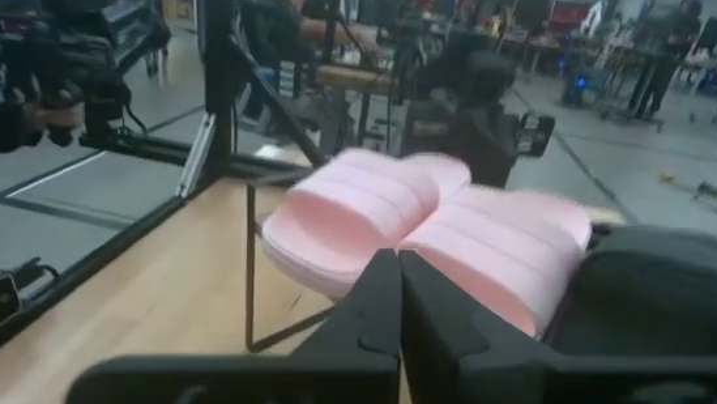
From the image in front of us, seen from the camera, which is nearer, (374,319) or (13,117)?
(374,319)

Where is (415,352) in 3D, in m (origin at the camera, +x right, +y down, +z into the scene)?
(0.011, 0.028, 0.079)

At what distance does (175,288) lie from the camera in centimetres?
46.8

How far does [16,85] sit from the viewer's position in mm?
641

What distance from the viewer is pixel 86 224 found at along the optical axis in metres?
0.557

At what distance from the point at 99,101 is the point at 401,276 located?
2.707ft

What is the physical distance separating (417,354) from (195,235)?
54.3 cm

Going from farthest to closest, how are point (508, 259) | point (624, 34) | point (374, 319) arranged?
point (624, 34) > point (508, 259) > point (374, 319)

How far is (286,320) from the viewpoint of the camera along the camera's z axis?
1.466 feet

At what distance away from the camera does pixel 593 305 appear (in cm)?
23.7

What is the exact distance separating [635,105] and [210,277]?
211.72 inches

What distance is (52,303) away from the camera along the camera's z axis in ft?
1.379

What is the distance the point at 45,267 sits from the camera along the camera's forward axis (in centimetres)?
42.9

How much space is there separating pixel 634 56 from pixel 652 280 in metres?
5.290

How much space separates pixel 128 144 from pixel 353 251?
0.675 meters

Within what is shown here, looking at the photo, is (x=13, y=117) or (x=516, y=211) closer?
(x=516, y=211)

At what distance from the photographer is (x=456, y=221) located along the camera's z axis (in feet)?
0.830

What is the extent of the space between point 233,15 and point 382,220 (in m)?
0.520

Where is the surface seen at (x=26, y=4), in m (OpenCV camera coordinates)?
(-0.503, -0.298, 0.638)

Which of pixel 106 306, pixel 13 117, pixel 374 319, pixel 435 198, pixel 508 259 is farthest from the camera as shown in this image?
pixel 13 117

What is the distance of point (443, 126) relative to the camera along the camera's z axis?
0.503 meters

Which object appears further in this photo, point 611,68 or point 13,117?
point 611,68

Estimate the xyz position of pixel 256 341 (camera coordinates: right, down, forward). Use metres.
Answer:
(-0.101, 0.138, 0.414)
